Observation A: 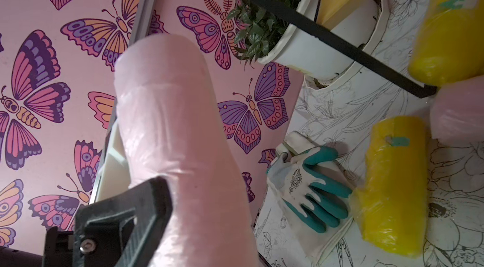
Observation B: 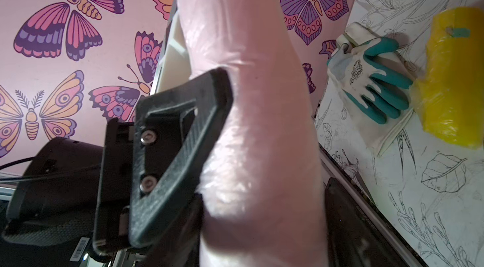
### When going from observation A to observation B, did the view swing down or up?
Down.

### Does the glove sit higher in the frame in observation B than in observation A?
Yes.

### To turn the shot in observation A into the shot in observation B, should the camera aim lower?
Yes.

